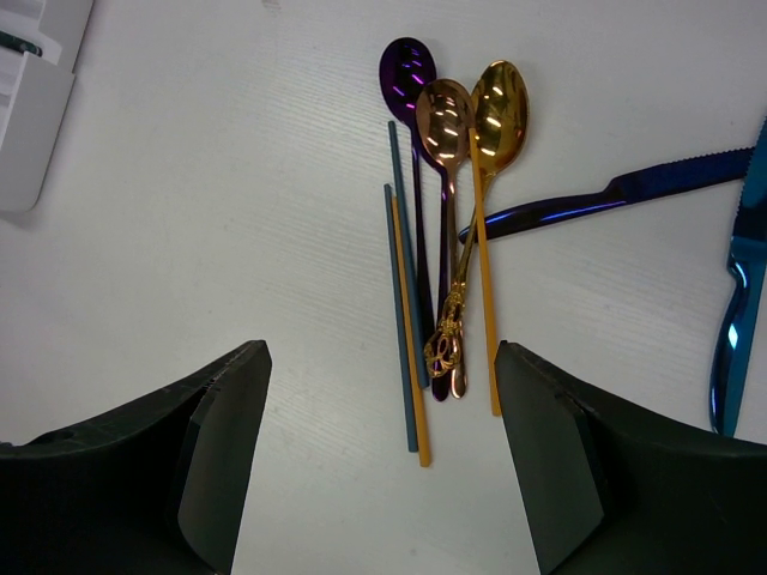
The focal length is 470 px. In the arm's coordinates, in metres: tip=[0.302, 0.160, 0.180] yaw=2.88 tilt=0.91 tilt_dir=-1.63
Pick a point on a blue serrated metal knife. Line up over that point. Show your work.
Blue serrated metal knife: at (747, 260)
Going straight down, the gripper lands at: (448, 323)
Offset right in the picture: about 0.174 m
Offset up in the picture: about 0.036 m
Picture right, in the arm's axes = (cos(yaw), sin(yaw)) = (cos(2.88), sin(2.88)) = (-0.966, 0.259)
Picture up, in the arm's axes = (-sin(yaw), cos(yaw)) = (-0.259, -0.966)
Move = offset right * picture right + offset up * picture up = 0.174 * (-0.966, 0.259) + 0.036 * (-0.259, -0.966) = (-0.177, 0.010) m
Target = tip + move = (0.302, 0.160) + (-0.177, 0.010) = (0.125, 0.170) m
Distance to move = sqrt((-0.177)^2 + 0.010^2) = 0.177 m
Lined up before the move (within 0.02 m)? 0.177 >= 0.02, so no
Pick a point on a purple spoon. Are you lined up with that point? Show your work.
Purple spoon: at (405, 68)
Going straight down, the gripper lands at: (448, 323)
Offset right in the picture: about -0.023 m
Offset up in the picture: about 0.166 m
Picture right, in the arm's axes = (cos(yaw), sin(yaw)) = (cos(2.88), sin(2.88)) = (-0.966, 0.259)
Picture up, in the arm's axes = (-sin(yaw), cos(yaw)) = (-0.259, -0.966)
Move = offset right * picture right + offset up * picture up = -0.023 * (-0.966, 0.259) + 0.166 * (-0.259, -0.966) = (-0.021, -0.166) m
Target = tip + move = (0.302, 0.160) + (-0.021, -0.166) = (0.281, -0.006) m
Distance to move = sqrt((-0.021)^2 + (-0.166)^2) = 0.167 m
Lined up (within 0.02 m)? 0.167 >= 0.02, so no
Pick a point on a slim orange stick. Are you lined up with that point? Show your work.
Slim orange stick: at (424, 449)
Going straight down, the gripper lands at: (448, 323)
Offset right in the picture: about -0.017 m
Offset up in the picture: about -0.086 m
Picture right, in the arm's axes = (cos(yaw), sin(yaw)) = (cos(2.88), sin(2.88)) = (-0.966, 0.259)
Picture up, in the arm's axes = (-sin(yaw), cos(yaw)) = (-0.259, -0.966)
Move = offset right * picture right + offset up * picture up = -0.017 * (-0.966, 0.259) + (-0.086) * (-0.259, -0.966) = (0.039, 0.079) m
Target = tip + move = (0.302, 0.160) + (0.039, 0.079) = (0.341, 0.239) m
Distance to move = sqrt(0.039^2 + 0.079^2) = 0.088 m
Lined up (within 0.02 m)? 0.088 >= 0.02, so no
